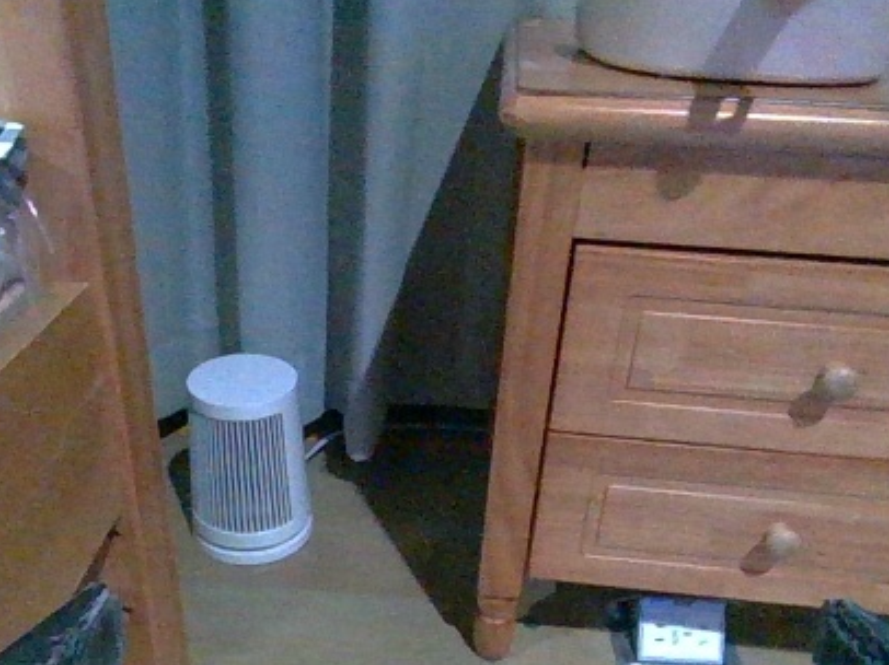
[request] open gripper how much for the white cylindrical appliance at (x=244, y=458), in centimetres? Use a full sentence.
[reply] The true width of the white cylindrical appliance at (x=244, y=458) is 11.8 cm.
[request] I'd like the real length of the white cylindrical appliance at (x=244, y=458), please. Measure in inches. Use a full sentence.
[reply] The actual length of the white cylindrical appliance at (x=244, y=458) is close to 8.6 in.
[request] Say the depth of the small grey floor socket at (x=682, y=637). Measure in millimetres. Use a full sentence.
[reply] From where the picture was taken, the small grey floor socket at (x=682, y=637) is about 809 mm away.
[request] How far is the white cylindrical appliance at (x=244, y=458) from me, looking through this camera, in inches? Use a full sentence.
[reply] The depth of the white cylindrical appliance at (x=244, y=458) is 34.1 in.
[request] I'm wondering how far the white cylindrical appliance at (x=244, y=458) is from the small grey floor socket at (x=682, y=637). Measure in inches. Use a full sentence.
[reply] The real-world distance between the small grey floor socket at (x=682, y=637) and the white cylindrical appliance at (x=244, y=458) is approximately 17.7 in.
